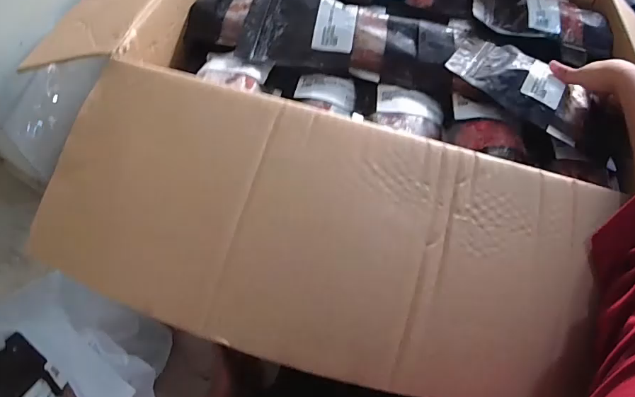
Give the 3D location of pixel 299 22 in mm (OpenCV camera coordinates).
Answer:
(-23, -223, 523)

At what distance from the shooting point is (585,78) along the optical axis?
42.2cm

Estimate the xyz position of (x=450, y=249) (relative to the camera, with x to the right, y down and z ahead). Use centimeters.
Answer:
(10.4, 4.2, 33.2)

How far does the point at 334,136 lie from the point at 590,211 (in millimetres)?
246

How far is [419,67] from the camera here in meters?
0.519

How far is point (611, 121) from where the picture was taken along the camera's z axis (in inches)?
18.13

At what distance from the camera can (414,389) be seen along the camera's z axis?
0.304m

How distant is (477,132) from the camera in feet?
1.567

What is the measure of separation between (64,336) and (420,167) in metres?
0.352

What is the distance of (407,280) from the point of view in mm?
325

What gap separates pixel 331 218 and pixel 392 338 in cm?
10.4

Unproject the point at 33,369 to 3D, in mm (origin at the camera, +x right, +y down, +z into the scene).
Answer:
(-454, 301, 564)

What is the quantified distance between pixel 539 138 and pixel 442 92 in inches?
5.40

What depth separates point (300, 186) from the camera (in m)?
0.345

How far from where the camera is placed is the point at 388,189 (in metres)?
0.347

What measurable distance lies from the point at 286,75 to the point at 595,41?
45.9cm

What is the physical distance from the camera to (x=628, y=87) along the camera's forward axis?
1.144 feet
